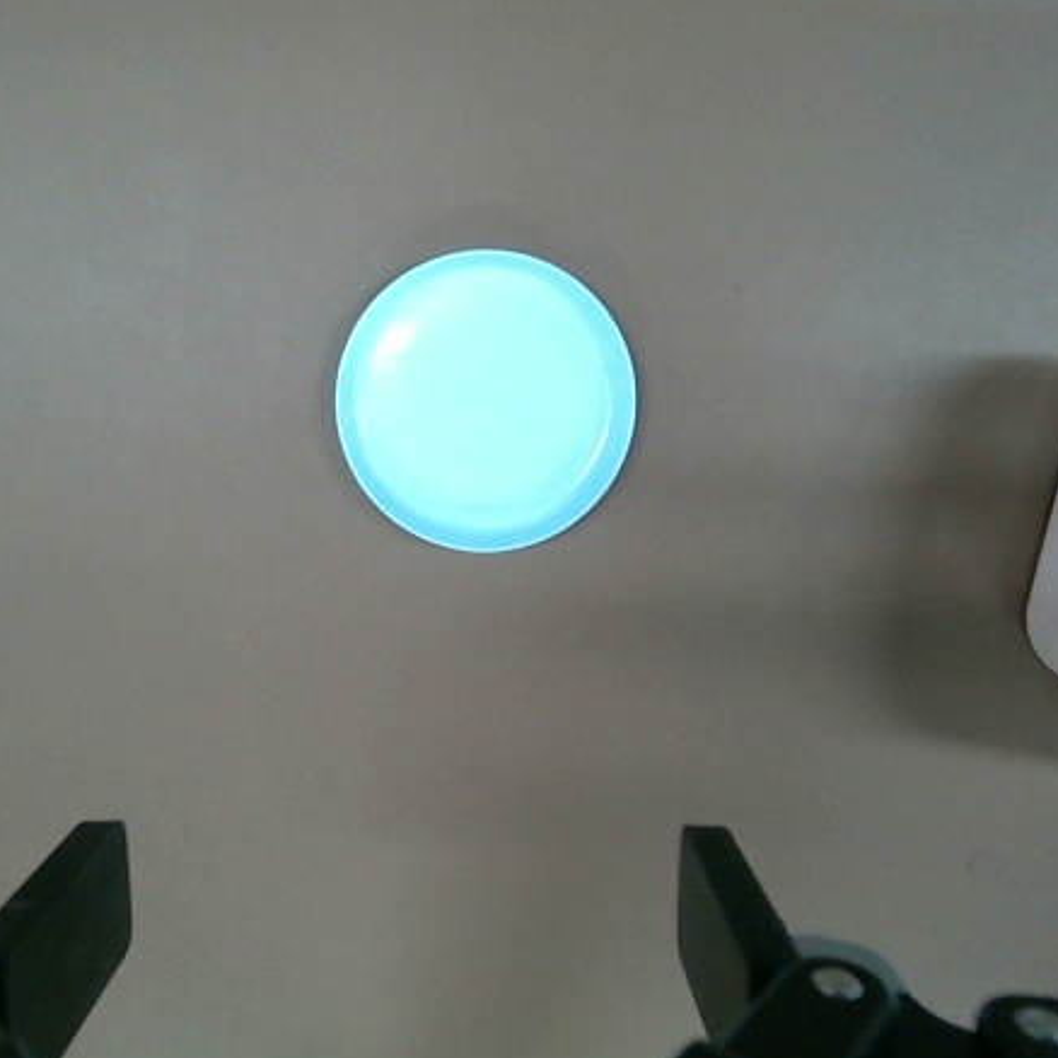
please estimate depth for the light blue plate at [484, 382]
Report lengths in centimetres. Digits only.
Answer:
58.7
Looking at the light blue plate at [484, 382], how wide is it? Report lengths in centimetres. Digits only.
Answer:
18.5
